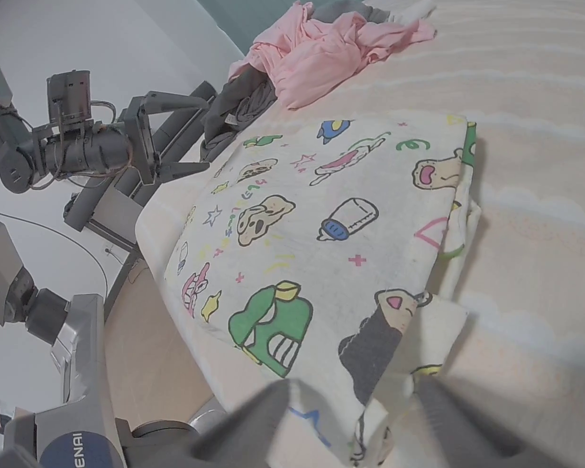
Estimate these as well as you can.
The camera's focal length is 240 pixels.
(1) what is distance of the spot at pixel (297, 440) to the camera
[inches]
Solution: 4.7 in
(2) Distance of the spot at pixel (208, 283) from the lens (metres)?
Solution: 0.199 m
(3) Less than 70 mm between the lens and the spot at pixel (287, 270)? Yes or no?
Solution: no
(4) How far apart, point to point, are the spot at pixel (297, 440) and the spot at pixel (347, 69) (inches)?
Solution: 18.2 in
